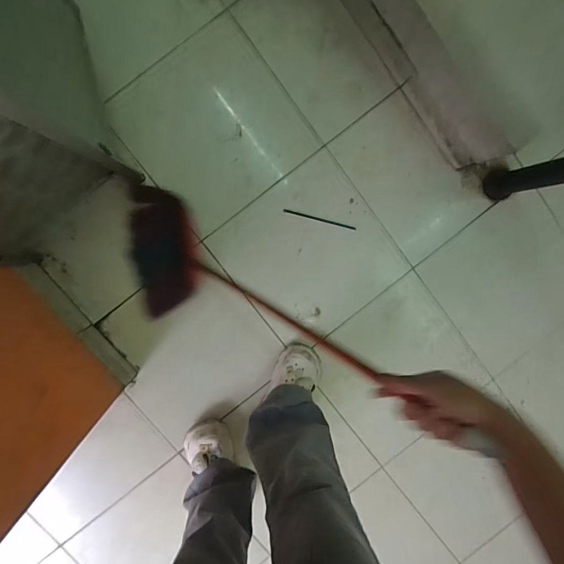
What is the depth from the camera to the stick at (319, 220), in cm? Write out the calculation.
Opposite edges: (282, 210), (356, 229)
Real span across the view ≈ 19.5 cm
Span in pixels = √((356 - 282)² + (229 - 210)²) = 76 px
Focal length ≈ 400 px
Distance from the camera = focal length × real span / span in pixels = 400 × 19.5 / 76 = 102.6 cm
